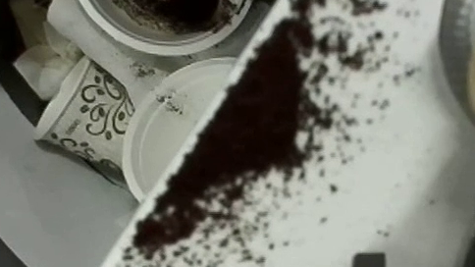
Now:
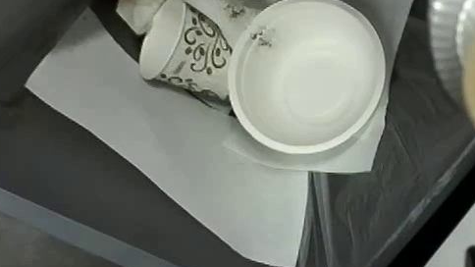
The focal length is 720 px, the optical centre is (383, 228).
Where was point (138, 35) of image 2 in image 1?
[42, 100]
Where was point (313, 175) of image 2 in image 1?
hidden
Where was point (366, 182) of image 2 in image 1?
hidden
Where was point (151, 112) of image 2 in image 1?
[31, 172]
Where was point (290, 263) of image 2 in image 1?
out of view
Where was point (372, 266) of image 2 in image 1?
out of view
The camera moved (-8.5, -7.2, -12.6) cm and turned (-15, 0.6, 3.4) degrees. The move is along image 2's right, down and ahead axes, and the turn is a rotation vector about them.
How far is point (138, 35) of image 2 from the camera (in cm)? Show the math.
Same point in image 1: (42, 100)
Lens distortion: small
Corrected for the turn = (42, 100) rotated by (15, -0.6, -3.4) degrees = (-10, -87)
Disparity in x = -10 - 138 = -148 px
Pixels from centre = -10 - 383 = -393 px
Depth = (focal length * move right - pixels from centre * move ahead) / disparity = (720 * (-8.5) - (-393) * (-12.6)) / (-148) = (-6120 - 4951.8) / (-148) = -11071.8 / (-148) = 74.8 cm
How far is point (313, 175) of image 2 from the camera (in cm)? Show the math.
Same point in image 1: hidden, so can't triangulate
Depth ≈ 73.6 cm
